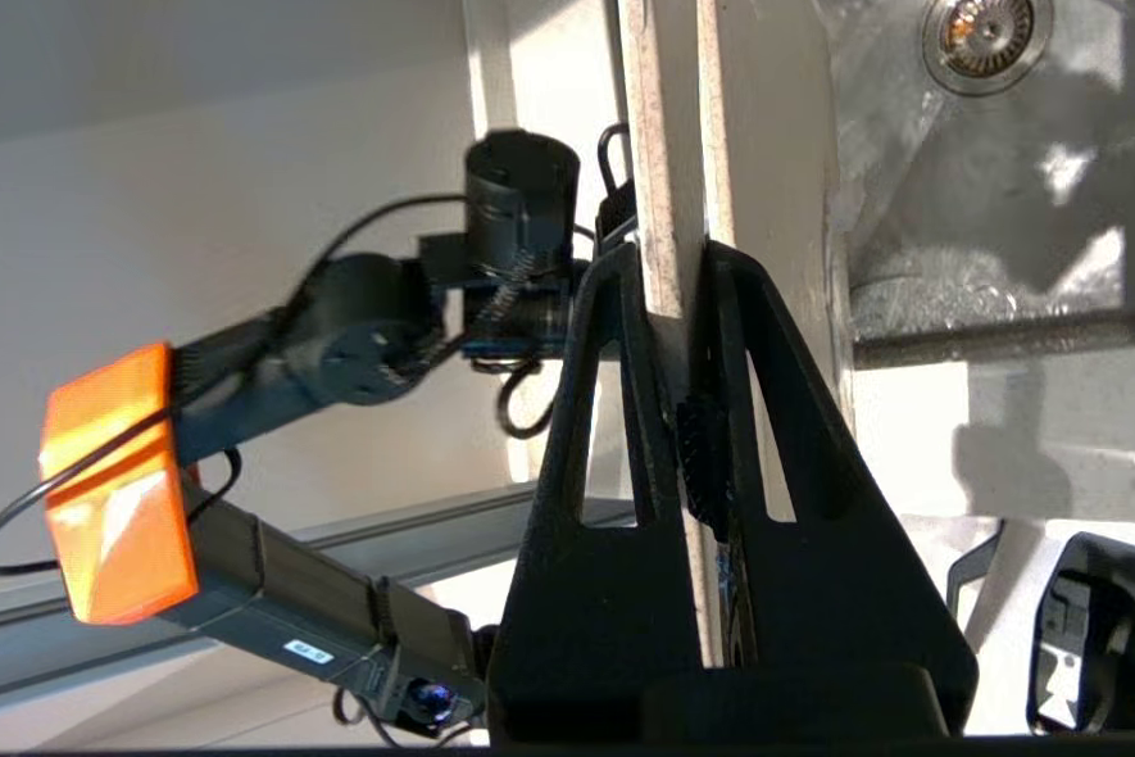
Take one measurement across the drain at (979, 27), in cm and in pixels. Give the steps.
Physical span ≈ 11.4 cm
Edge pixels: (925, 27), (1050, 27)
Span in the image = 1050 - 925 = 125 px
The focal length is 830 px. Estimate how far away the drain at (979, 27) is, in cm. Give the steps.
Distance from the camera = focal length * physical span / span in the image = 830 * 11.4 / 125 = 75.7 cm
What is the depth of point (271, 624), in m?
0.43
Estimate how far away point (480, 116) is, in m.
0.89
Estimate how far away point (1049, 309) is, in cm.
69.9
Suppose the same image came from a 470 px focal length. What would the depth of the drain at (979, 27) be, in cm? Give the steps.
Distance from the camera = focal length * physical span / span in the image = 470 * 11.4 / 125 = 42.9 cm
